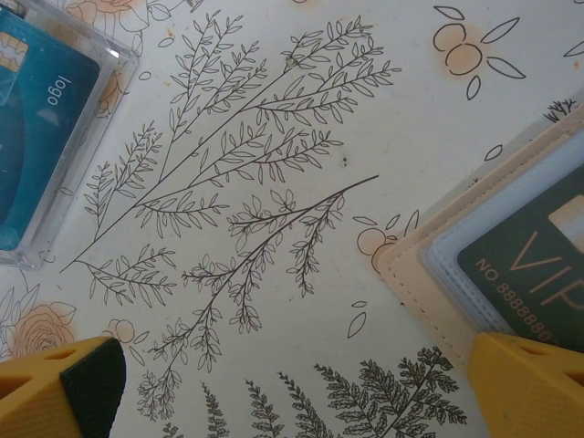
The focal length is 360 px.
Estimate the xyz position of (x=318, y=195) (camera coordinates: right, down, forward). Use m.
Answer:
(0.010, -0.008, 0.116)

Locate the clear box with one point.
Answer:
[46, 127]

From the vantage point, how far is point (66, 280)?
15.4 cm

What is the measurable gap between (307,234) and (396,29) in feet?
0.23

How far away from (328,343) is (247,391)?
0.112 ft

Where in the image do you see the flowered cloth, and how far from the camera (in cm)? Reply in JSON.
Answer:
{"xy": [275, 182], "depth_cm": 12.1}

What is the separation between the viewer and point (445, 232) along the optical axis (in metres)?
0.10

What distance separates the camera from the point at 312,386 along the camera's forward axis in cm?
11.3

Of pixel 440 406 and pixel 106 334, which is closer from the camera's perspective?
pixel 440 406

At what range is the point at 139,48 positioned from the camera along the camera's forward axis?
147 millimetres

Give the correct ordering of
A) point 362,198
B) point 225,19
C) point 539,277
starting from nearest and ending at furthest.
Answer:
point 539,277 → point 362,198 → point 225,19

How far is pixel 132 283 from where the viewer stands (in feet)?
0.46

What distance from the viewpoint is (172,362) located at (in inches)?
5.21

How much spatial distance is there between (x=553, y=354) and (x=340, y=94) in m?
0.09

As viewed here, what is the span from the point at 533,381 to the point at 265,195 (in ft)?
0.28

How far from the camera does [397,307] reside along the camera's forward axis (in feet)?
0.34

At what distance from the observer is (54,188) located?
0.15 metres

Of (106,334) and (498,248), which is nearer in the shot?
(498,248)

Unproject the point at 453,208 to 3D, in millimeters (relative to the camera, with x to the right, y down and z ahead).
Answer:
(47, -3, 101)
